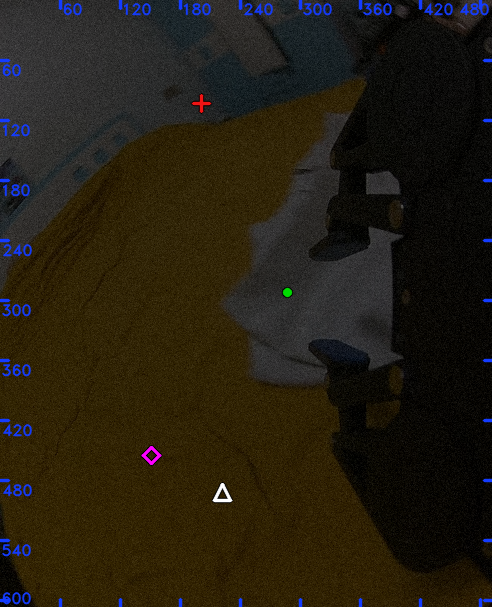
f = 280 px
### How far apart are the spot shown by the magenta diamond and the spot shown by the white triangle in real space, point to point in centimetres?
8.8 cm.

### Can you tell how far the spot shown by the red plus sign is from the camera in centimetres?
176.3 cm.

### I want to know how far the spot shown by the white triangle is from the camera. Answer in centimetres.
17.4 cm.

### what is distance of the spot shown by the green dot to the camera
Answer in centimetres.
26.4 cm.

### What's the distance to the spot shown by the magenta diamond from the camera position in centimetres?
22.5 cm.

